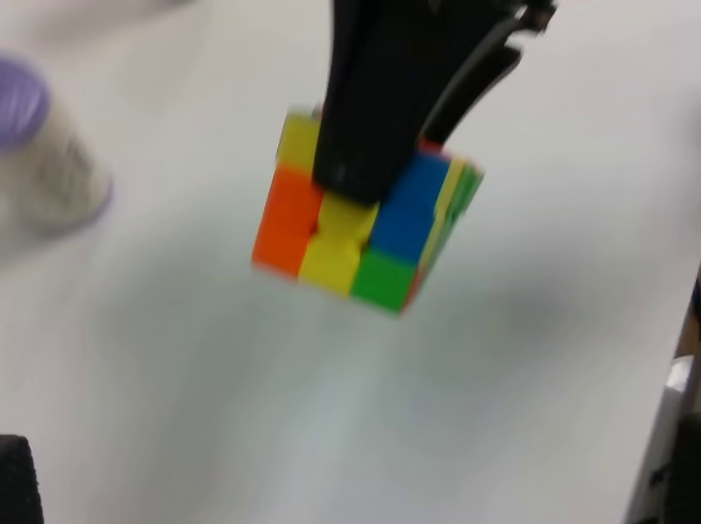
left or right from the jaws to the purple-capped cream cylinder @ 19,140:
Left.
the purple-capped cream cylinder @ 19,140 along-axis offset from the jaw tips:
12.2 inches.
